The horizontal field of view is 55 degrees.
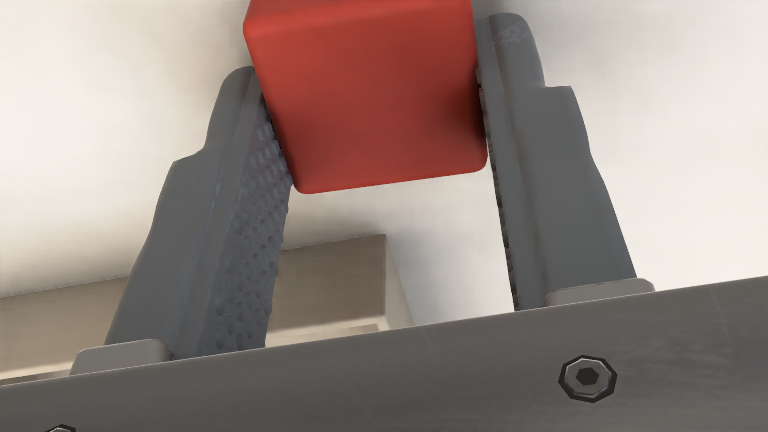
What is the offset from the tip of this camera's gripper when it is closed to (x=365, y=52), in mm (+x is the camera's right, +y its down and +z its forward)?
(-2, -1, -25)

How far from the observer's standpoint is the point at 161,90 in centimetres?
16.0

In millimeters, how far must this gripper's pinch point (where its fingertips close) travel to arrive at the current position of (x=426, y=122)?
20

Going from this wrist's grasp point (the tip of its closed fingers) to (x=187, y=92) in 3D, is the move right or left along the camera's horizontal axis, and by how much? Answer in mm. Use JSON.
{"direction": "left", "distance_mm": 42}

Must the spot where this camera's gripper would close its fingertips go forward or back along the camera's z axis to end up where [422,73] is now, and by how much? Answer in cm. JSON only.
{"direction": "back", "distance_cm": 2.2}

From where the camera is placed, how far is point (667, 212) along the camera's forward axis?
0.597ft

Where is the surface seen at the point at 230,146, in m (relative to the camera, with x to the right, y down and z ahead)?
(-0.027, -0.012, 0.128)

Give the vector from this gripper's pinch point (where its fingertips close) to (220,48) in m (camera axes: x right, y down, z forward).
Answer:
(-0.033, -0.007, 0.001)

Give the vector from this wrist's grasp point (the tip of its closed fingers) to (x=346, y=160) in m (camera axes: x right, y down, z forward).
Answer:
(-0.006, 0.017, -0.009)

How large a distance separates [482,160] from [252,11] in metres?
0.051

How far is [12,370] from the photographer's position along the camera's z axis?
0.181 meters

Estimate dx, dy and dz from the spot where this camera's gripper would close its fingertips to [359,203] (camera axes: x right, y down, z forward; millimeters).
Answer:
(-5, 25, 29)

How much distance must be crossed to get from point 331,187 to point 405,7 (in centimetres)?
4.1

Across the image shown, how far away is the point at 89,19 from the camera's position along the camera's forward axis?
149mm

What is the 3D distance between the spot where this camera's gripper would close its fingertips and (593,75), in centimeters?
4.6

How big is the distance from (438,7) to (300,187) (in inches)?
1.84

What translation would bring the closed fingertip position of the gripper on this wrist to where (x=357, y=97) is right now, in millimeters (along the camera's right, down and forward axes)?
(-4, 6, -18)

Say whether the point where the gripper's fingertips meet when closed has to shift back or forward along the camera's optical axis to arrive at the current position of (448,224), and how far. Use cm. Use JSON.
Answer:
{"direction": "forward", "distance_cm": 3.3}

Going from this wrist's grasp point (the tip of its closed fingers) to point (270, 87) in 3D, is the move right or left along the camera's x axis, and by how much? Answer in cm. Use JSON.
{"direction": "left", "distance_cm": 2.0}

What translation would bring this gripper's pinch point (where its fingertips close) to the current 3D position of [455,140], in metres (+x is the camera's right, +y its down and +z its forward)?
(0.014, 0.013, -0.012)
